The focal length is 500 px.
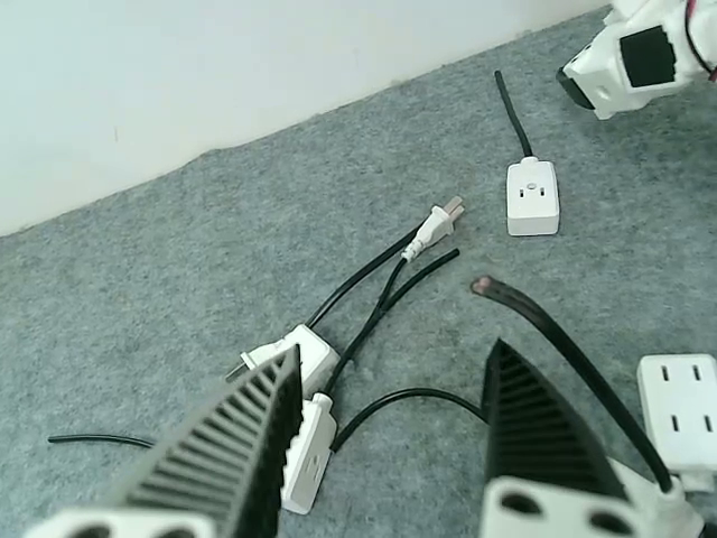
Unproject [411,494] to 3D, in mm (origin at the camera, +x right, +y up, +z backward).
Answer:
(27, -109, -245)

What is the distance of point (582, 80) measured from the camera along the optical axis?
0.28 m

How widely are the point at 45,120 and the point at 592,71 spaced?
414 mm

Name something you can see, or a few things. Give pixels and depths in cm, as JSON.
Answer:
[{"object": "loose two-prong plug", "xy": [439, 224], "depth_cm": 32.2}, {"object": "white plug block", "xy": [315, 356], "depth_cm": 28.1}, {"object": "single outlet socket", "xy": [532, 196], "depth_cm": 31.2}]

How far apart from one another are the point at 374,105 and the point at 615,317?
279 millimetres

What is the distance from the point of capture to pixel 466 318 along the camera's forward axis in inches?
11.63

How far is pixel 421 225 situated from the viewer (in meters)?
0.34

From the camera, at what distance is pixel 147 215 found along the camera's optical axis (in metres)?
0.45

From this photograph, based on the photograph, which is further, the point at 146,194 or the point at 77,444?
the point at 146,194

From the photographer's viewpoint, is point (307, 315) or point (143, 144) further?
point (143, 144)

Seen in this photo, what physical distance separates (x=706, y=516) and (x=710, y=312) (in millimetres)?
102

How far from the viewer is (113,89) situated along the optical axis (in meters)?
0.42

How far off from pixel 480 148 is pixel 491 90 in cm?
7.1

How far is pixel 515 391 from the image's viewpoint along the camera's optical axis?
10.3cm

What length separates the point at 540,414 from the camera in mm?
95

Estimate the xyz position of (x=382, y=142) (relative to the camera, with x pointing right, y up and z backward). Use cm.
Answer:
(2.2, 10.5, -41.7)

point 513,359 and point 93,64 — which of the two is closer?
point 513,359

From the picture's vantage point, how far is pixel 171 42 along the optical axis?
40.0 centimetres
